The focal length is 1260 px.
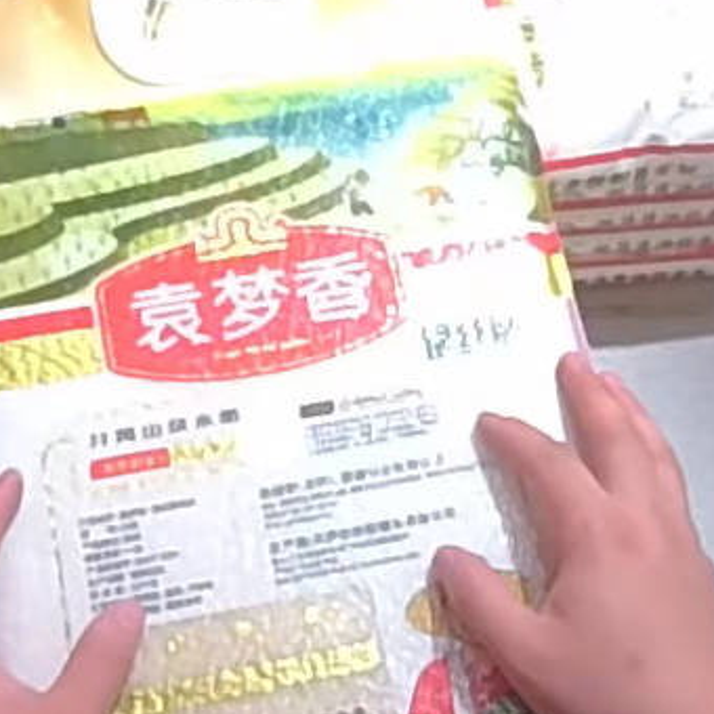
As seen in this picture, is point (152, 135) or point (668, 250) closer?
point (152, 135)

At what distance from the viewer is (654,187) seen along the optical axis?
147.3 cm

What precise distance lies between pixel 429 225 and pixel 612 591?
0.19 meters

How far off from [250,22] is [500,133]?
13.6 centimetres

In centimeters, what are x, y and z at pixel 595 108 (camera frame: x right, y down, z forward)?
(25.7, -26.7, 136.7)

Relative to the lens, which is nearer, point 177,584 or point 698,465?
point 177,584

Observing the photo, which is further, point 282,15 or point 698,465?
point 698,465

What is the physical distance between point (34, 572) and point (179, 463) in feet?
0.23

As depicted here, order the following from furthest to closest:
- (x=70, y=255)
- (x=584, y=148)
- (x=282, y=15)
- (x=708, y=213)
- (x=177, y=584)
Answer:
(x=708, y=213) → (x=584, y=148) → (x=282, y=15) → (x=70, y=255) → (x=177, y=584)

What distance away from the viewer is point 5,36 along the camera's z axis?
630 millimetres

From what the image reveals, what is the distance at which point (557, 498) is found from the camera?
0.48 meters

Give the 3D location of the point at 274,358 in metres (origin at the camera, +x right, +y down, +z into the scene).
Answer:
(-0.035, 0.001, 0.538)

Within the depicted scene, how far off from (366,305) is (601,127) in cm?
88.9

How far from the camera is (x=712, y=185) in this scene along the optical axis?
150.7cm

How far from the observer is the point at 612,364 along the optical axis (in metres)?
1.77

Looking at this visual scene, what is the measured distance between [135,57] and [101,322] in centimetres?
14.5

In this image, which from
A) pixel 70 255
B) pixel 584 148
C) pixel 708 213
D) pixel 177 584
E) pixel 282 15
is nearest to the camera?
pixel 177 584

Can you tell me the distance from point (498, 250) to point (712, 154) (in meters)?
0.93

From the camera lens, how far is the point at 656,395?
1727 millimetres

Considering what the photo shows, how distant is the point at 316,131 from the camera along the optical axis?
1.893 feet

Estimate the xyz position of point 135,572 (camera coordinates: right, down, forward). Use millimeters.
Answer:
(-88, 86, 503)

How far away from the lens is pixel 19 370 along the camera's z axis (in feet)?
1.76

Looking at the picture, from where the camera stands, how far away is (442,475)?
51.6 centimetres
